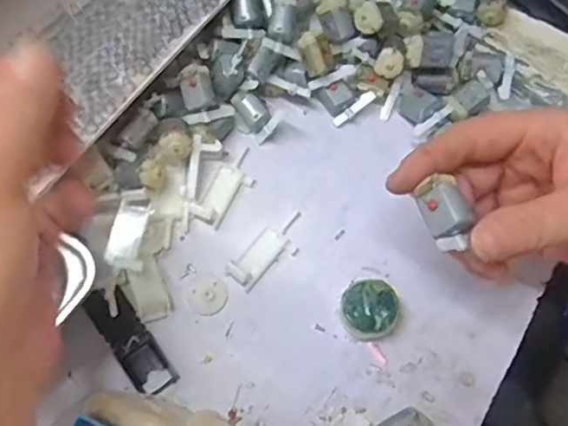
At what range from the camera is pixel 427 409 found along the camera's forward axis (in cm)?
34.0

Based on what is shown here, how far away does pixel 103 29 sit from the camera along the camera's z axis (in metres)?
0.350

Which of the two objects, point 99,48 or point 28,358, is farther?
point 99,48

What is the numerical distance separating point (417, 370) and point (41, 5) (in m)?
0.310

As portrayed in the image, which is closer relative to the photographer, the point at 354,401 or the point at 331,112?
the point at 354,401

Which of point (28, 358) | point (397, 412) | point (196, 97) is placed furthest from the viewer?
point (196, 97)

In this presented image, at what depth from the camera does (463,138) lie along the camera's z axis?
272 mm

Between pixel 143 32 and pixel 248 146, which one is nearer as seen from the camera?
pixel 143 32

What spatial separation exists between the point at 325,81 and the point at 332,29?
0.034 meters

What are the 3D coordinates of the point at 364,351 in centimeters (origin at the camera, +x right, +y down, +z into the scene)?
(4.7, 8.1, 35.0)

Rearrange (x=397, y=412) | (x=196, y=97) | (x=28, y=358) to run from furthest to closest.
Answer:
1. (x=196, y=97)
2. (x=397, y=412)
3. (x=28, y=358)

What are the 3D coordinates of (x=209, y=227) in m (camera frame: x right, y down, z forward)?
(-0.047, 0.009, 0.370)

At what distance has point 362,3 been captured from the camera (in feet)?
1.250

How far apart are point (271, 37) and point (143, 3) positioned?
0.080 metres

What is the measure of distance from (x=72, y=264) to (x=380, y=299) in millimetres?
173

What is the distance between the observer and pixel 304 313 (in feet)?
1.170

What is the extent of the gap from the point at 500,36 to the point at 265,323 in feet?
0.811

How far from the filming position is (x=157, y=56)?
1.144ft

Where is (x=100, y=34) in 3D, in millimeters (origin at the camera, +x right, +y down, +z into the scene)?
(-107, -105, 348)

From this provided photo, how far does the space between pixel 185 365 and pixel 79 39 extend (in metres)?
0.200

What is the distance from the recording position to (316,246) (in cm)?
37.0

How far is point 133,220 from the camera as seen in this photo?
0.353 meters

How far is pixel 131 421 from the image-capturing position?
29.7 cm
